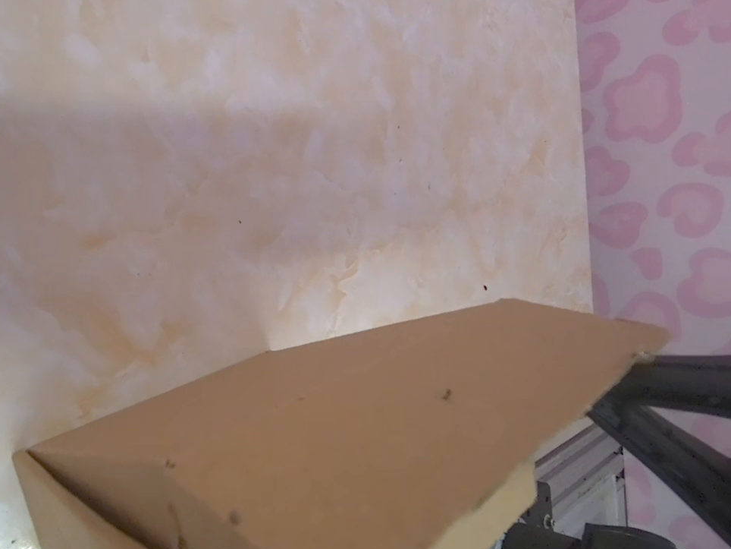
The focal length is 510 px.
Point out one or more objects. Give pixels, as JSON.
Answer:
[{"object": "box", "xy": [321, 456]}]

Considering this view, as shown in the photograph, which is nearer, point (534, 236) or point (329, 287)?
point (329, 287)

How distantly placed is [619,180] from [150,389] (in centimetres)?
65.8

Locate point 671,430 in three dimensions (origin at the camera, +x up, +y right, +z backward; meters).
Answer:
(-0.051, 0.099, -0.198)

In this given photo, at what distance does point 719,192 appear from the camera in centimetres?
68.0

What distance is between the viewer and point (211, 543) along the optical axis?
88mm

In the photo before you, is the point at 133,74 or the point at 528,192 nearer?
the point at 133,74

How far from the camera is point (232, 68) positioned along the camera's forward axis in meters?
0.302

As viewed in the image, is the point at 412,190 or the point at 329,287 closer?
the point at 329,287

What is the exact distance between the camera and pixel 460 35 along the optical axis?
500 mm

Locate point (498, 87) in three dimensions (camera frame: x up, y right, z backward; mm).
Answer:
(162, 115, -545)

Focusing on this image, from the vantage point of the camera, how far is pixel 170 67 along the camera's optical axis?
0.269 m

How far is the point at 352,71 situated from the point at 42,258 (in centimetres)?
25.5

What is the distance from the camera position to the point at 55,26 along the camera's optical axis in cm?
22.3

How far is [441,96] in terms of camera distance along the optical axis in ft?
1.544

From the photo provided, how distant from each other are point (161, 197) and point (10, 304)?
0.093m

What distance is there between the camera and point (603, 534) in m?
0.413

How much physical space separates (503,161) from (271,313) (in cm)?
32.2
